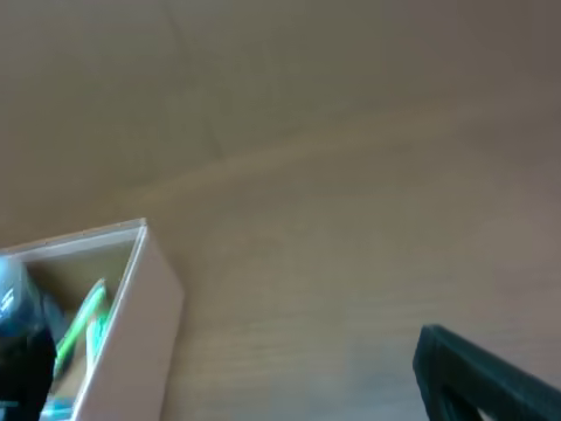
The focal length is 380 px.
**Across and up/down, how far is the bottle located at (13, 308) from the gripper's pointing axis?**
197 millimetres left and 153 millimetres down

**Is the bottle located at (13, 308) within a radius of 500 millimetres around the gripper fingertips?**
yes

